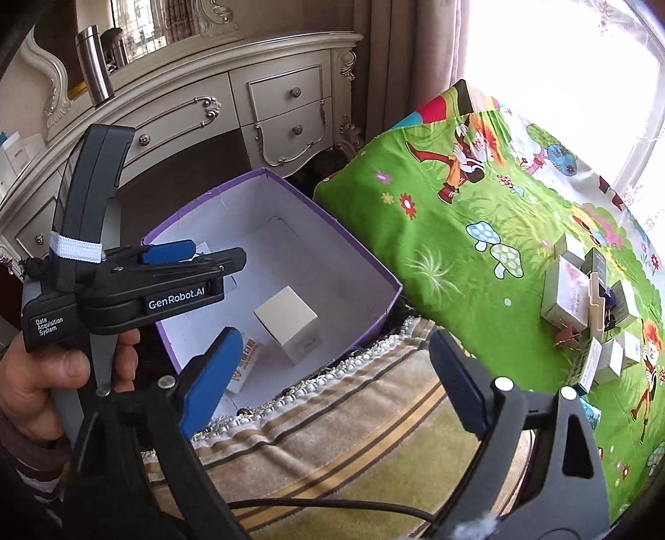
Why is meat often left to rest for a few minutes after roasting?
Resting helps the meat keep more of its juices when it is cut.
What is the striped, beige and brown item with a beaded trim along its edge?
It appears to be a cushion or pillow.
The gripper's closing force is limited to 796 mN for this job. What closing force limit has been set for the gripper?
796 mN
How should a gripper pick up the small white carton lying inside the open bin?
Grip it gently by two opposite sides so the thin carton isn't crushed.
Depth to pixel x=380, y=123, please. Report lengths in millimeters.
678 millimeters.
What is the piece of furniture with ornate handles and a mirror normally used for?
Grooming and storing personal items
